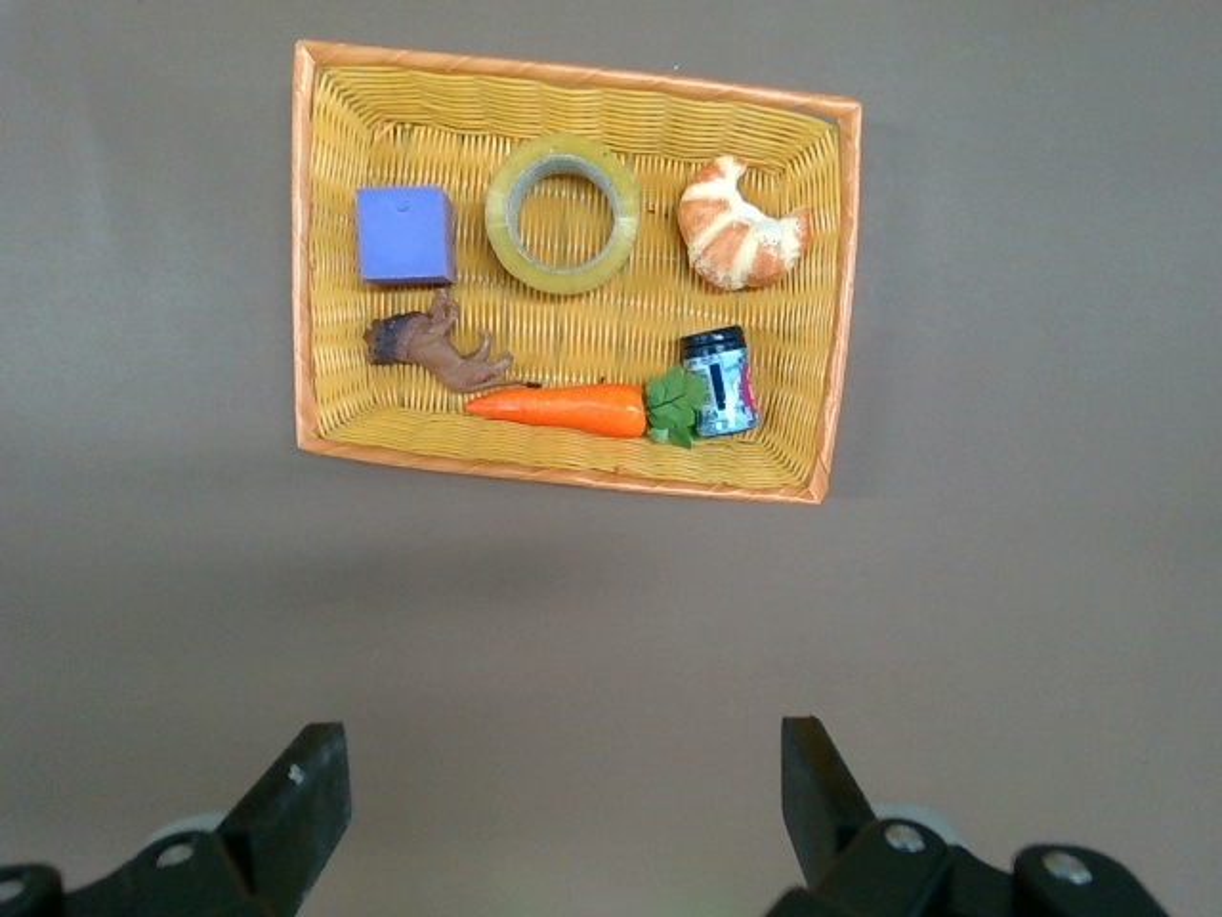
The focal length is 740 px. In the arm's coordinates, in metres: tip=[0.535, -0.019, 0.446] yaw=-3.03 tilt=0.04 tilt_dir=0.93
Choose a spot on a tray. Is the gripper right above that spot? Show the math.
Tray: at (571, 470)
Going straight down, the gripper lands at: (608, 468)
Error right in the image ≈ -0.026 m
Error up in the image ≈ -0.001 m
Image right, in the arm's axes = (cos(yaw), sin(yaw)) = (cos(-3.03), sin(-3.03)) = (-0.994, -0.111)
Image up, in the arm's axes = (-sin(yaw), cos(yaw)) = (0.111, -0.994)
Move = error right × image right + error up × image up = -0.026 × (-0.994, -0.111) + (-0.001) × (0.111, -0.994) = (0.026, 0.004) m
Goal = tip + move = (0.535, -0.019) + (0.026, 0.004) = (0.561, -0.015) m
Distance to move = √(0.026² + 0.004²) = 0.026 m
Lined up (within 0.02 m)? 0.026 ≥ 0.02, so no
